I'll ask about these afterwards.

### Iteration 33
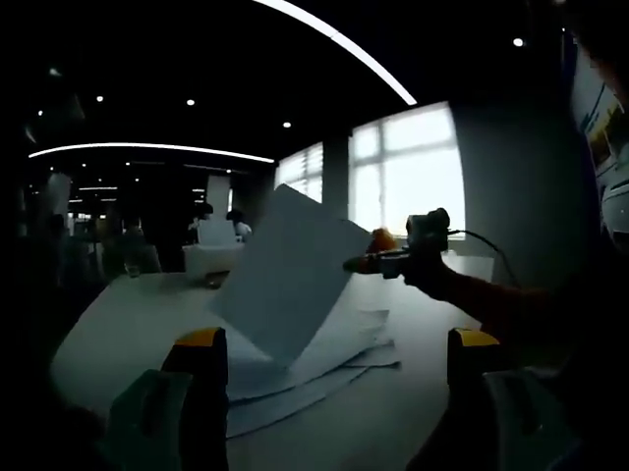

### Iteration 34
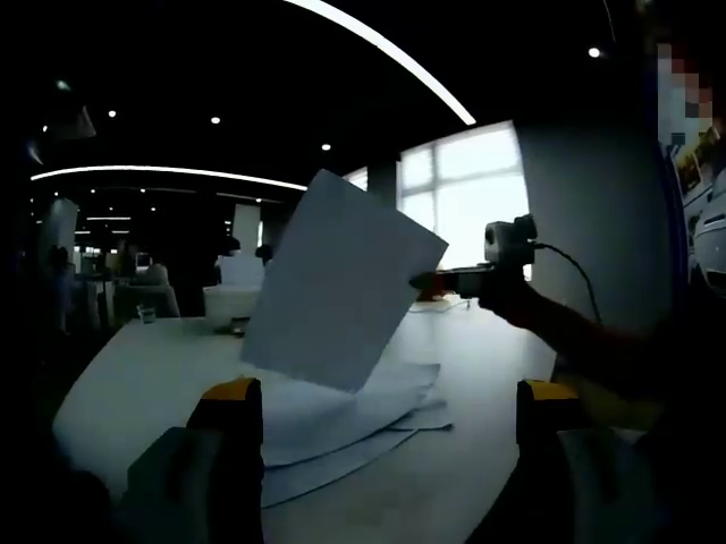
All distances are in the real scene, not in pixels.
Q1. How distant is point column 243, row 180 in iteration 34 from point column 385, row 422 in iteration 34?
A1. ~5.52 m

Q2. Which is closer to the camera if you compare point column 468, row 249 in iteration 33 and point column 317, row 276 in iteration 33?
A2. Point column 317, row 276 in iteration 33, I think.

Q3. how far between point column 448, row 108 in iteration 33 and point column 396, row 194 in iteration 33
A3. I get 1.42 m.

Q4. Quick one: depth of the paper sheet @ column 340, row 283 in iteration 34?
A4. Roughly 0.30 m from the viewpoint.

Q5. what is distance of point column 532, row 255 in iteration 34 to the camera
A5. I'd say 0.30 m.

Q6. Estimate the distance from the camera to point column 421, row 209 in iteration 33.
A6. Its depth is about 2.40 m.

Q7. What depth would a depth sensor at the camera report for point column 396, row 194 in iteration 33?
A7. 2.66 m or so.

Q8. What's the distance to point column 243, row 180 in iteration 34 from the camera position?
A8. 4.31 m, roughly.

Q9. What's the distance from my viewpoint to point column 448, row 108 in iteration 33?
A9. Depth: 1.95 m.

